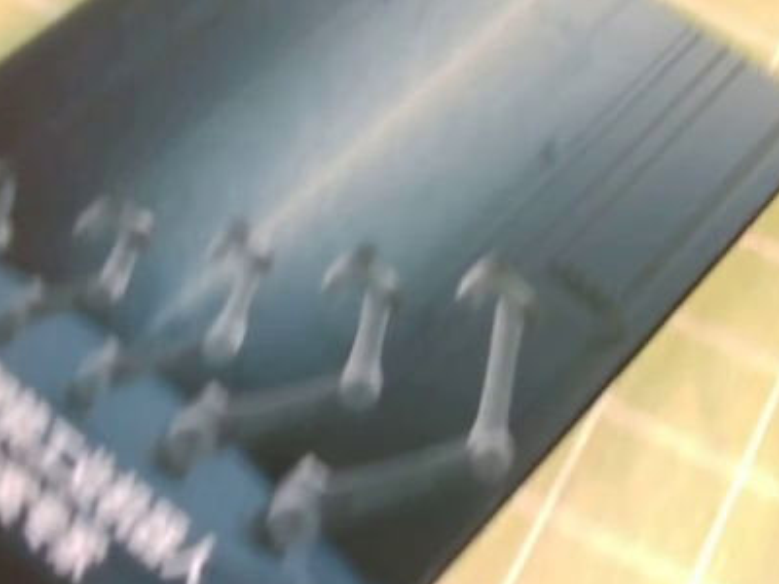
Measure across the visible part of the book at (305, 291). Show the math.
True size ≈ 21.0 cm
Edges: (26, 44), (520, 482)
Apparent size = √((520 - 26)² + (482 - 44)²) = 660 px
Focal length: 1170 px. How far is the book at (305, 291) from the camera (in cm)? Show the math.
Depth = focal length · true size / apparent size = 1170 · 21.0 / 660 = 37.2 cm
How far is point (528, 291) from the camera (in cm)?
36.2
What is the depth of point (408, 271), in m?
0.358
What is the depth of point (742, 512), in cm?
35.3
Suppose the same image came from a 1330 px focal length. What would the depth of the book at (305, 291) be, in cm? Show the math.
Depth = focal length · true size / apparent size = 1330 · 21.0 / 660 = 42.3 cm
